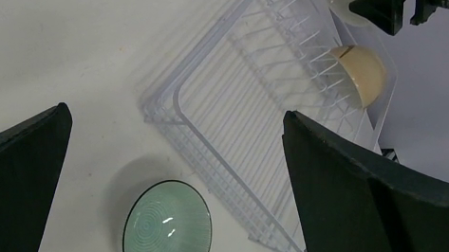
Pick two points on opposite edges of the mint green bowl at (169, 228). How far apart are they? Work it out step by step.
Actual size ~ 9.6 cm
Edge pixels: (123, 238), (211, 238)
Size in the image = 211 - 123 = 88 px
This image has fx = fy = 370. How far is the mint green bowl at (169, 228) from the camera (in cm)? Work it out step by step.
Distance from the camera = focal length * actual size / size in the image = 370 * 9.6 / 88 = 40.4 cm
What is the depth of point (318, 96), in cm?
69.1
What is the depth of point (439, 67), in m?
0.711
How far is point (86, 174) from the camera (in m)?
0.400
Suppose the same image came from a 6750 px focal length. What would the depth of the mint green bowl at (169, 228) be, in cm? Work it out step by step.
Distance from the camera = focal length * actual size / size in the image = 6750 * 9.6 / 88 = 736.4 cm
